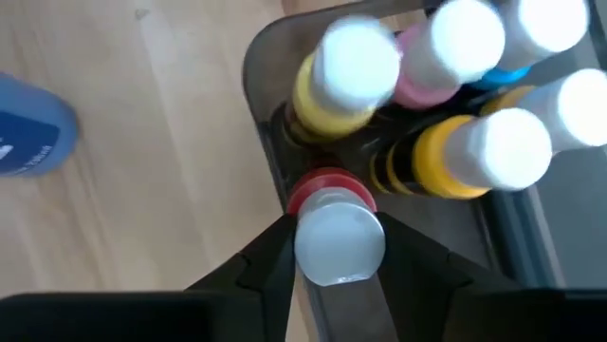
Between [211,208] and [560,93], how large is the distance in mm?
174

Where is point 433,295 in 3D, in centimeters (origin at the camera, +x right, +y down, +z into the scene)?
(2.6, 2.6, 6.4)

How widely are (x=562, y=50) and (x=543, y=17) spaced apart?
1.4cm

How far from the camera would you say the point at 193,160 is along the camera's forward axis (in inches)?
7.30

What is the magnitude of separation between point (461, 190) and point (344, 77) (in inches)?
2.58

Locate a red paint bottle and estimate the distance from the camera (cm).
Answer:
[327,191], 10.4 cm

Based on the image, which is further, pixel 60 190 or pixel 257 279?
pixel 60 190

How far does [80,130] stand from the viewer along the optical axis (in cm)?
17.6

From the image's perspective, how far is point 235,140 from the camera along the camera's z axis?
19.0cm

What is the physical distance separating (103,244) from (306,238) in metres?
0.15

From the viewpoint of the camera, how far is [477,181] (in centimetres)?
10.8

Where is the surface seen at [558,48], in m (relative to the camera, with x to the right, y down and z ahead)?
(0.087, -0.043, 0.107)

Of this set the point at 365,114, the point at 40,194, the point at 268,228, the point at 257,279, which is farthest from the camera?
the point at 40,194

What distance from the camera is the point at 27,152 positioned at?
14.4 cm

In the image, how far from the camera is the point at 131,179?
0.589 ft

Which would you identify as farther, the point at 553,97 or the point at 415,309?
the point at 553,97

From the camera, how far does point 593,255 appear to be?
0.699 ft

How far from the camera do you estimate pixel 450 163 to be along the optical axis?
115 mm
